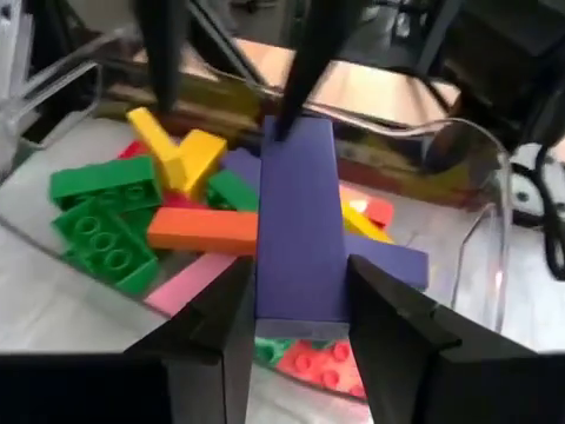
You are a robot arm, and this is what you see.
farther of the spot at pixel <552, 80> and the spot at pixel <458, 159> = the spot at pixel <458, 159>
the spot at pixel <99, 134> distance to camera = 13.2 in
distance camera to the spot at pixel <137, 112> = 10.9 in
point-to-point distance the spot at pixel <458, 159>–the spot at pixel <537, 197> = 2.9 in
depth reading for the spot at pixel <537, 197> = 12.5 in
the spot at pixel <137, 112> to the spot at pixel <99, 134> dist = 3.2 in
